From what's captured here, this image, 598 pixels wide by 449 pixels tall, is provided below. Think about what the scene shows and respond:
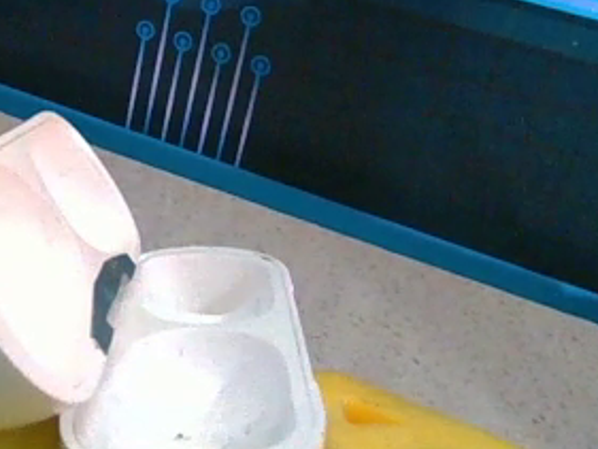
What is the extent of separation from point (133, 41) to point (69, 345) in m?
0.69

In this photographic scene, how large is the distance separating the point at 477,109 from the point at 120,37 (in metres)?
0.31

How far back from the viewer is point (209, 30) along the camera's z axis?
2.276ft

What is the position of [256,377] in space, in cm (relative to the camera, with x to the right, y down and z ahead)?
(-0.4, 1.2, 7.0)

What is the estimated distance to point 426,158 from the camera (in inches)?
27.16

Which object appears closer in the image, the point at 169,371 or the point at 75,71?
the point at 169,371

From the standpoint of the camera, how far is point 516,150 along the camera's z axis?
0.67m

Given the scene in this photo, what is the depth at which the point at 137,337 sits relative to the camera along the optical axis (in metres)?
0.07

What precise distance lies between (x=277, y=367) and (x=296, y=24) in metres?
0.62

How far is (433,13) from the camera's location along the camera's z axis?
0.64 meters

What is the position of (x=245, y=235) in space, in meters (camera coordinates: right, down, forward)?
(-0.041, 0.007, 0.621)

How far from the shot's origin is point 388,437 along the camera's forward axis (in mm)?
75

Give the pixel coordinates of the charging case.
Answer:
(194, 424)

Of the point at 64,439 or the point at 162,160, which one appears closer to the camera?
the point at 64,439

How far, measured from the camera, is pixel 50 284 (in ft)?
0.22

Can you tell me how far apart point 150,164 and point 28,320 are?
2.235 feet

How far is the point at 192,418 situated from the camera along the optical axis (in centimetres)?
6.7

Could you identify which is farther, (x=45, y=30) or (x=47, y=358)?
(x=45, y=30)
